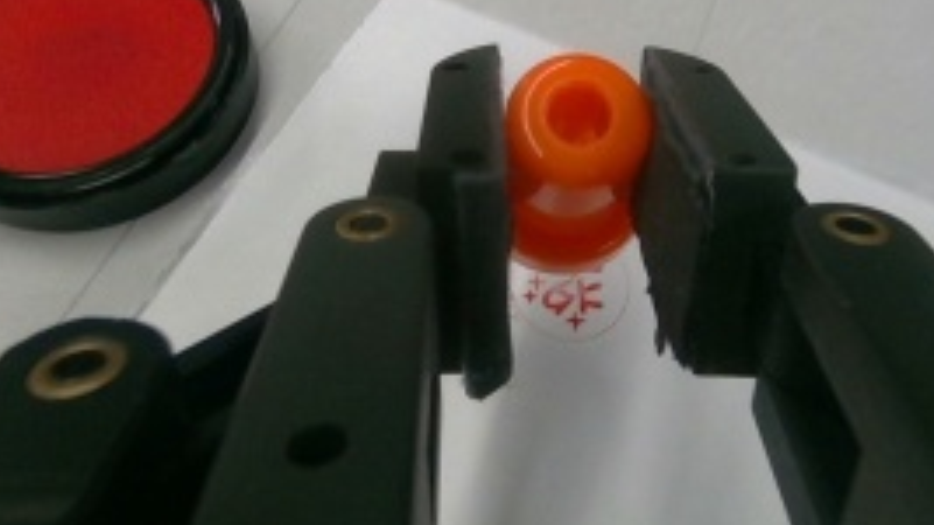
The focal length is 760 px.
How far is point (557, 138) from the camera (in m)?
0.102
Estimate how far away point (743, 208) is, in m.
0.081
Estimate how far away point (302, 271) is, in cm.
6.9
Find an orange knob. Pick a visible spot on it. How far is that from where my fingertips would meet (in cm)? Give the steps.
Where the fingertips would meet: pixel (551, 152), depth ≈ 10.8 cm
Orange knob: pixel (575, 106), depth ≈ 10.5 cm
Ahead = object depth - fingertip depth = 10.5 - 10.8 = -0.3 cm
Right of the fingertips ≈ 0.3 cm
Down from the fingertips ≈ -0.6 cm
Total distance = √(ahead² + right² + down²) = √((-0.3)² + 0.3² + (-0.6)²) = 0.7 cm
